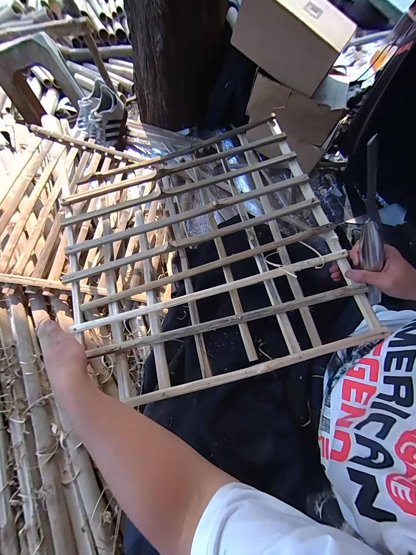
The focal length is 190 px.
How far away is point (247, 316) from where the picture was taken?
0.336 meters

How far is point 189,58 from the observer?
587mm

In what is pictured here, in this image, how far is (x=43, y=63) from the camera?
92.3cm

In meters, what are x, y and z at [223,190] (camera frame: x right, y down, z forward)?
(0.057, -0.307, 0.680)

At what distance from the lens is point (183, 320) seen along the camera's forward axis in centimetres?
47.4

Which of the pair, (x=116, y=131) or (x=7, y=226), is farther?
(x=116, y=131)

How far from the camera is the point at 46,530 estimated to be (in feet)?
1.179

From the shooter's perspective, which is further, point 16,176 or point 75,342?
point 16,176

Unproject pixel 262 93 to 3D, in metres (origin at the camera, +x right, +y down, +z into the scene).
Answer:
(0.154, -0.521, 0.543)

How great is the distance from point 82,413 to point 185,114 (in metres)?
0.927

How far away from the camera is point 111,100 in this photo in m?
0.707

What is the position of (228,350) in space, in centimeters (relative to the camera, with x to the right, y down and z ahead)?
(4.8, 16.7, 43.8)

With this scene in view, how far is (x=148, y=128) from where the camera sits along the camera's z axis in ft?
2.491

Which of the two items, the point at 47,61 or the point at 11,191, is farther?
the point at 47,61

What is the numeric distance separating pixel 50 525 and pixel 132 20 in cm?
122.4

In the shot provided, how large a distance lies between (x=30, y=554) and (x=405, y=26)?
2.238m

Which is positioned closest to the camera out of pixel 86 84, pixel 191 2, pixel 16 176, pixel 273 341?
pixel 273 341

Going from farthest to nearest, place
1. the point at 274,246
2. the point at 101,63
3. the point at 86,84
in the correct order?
the point at 86,84 > the point at 101,63 > the point at 274,246

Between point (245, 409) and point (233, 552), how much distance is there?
0.666 ft

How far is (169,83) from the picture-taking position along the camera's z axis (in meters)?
0.642

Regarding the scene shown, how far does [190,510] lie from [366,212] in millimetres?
939

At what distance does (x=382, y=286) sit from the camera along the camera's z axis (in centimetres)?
30.5

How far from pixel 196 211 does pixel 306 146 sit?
486 millimetres
